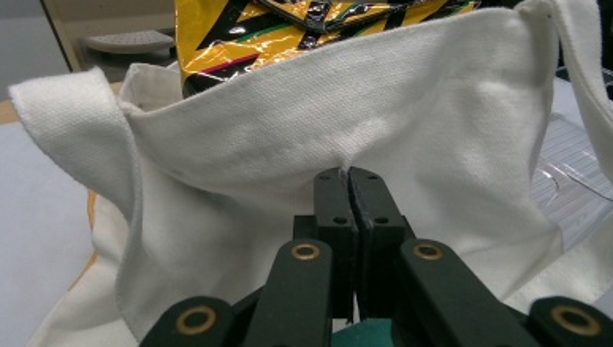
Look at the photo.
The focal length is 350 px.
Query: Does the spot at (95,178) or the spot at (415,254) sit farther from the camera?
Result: The spot at (95,178).
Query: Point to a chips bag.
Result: (290,27)
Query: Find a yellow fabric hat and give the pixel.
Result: Can't see any yellow fabric hat.
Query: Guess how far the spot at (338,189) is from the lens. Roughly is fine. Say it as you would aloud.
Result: Ninety-seven millimetres.
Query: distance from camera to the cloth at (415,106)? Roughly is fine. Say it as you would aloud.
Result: One hundred thirty-three millimetres.
